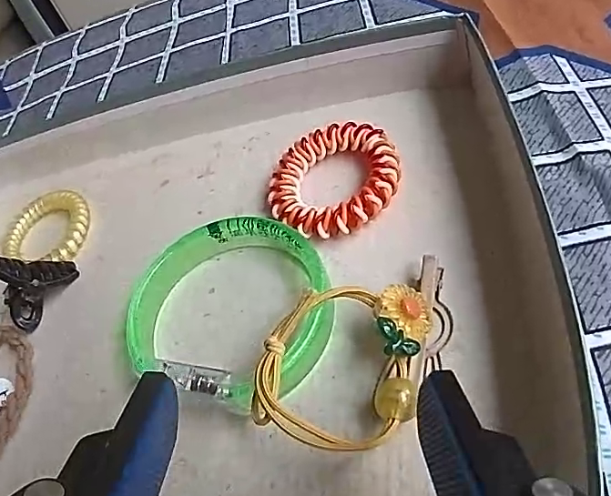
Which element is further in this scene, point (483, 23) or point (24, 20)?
point (24, 20)

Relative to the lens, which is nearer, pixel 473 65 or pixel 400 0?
pixel 473 65

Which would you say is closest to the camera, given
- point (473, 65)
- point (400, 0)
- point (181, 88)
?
point (473, 65)

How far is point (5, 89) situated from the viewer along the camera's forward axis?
39.5cm

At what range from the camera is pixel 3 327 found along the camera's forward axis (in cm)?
22.9

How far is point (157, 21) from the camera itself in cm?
36.7

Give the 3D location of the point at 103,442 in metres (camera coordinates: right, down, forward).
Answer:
(-0.035, 0.034, 0.090)

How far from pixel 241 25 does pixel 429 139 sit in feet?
0.548

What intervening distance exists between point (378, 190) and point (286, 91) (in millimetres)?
77

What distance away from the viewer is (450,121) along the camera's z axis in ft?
0.748

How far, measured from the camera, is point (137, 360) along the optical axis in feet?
0.619

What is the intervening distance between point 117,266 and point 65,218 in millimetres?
55

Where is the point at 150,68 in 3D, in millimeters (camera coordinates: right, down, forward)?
(-97, -113, 332)

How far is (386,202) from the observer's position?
0.671 ft

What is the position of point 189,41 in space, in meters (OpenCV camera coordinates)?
(-0.074, -0.133, 0.338)

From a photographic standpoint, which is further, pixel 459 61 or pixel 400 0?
pixel 400 0

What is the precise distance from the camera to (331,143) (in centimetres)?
22.7

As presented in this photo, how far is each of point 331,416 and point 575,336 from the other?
0.079m

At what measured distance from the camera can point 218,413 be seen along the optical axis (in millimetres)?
181

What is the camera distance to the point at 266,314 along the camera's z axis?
19.8 centimetres

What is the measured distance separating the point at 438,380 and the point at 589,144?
144mm

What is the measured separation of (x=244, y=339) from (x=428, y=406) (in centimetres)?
9.6

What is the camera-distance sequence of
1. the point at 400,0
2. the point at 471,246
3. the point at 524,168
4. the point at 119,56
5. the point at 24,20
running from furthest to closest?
the point at 24,20, the point at 119,56, the point at 400,0, the point at 471,246, the point at 524,168
